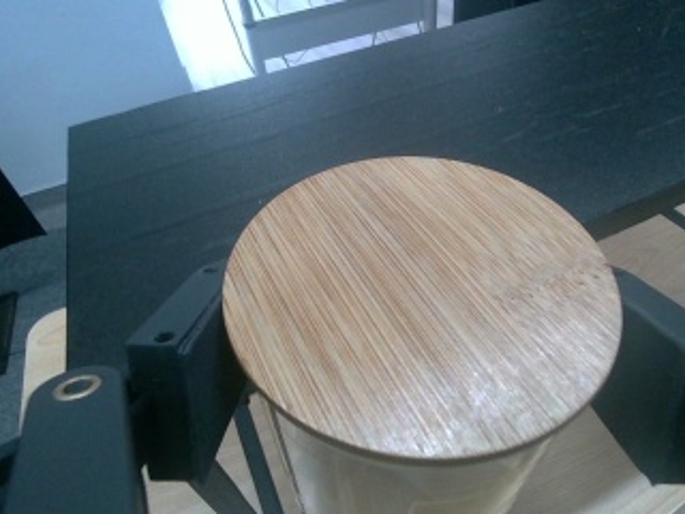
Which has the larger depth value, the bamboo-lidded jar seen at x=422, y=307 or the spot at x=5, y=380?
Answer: Of the bamboo-lidded jar seen at x=422, y=307 and the spot at x=5, y=380, the one with the larger depth is the spot at x=5, y=380.
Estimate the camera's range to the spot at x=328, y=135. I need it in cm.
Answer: Relative to the camera, the spot at x=328, y=135 sits at a depth of 23.0 centimetres.
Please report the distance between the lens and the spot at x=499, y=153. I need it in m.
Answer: The depth of the spot at x=499, y=153 is 0.204 metres.
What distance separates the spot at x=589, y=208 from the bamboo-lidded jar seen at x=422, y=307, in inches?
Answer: Between the spot at x=589, y=208 and the bamboo-lidded jar seen at x=422, y=307, the distance is 5.5 inches.
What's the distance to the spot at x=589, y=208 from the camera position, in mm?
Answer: In camera coordinates, the spot at x=589, y=208 has a depth of 173 millimetres.
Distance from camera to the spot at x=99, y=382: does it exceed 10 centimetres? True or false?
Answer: False
